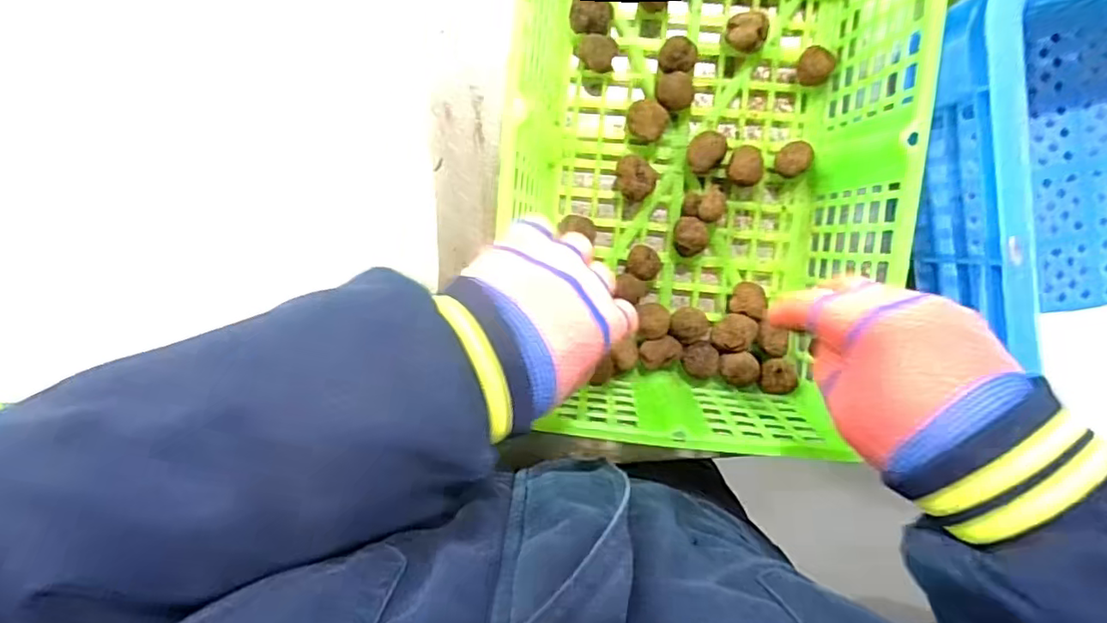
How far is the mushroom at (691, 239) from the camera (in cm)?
39.9
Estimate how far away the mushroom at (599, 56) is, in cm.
39.4
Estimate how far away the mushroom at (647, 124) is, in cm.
39.1
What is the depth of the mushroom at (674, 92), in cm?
39.1
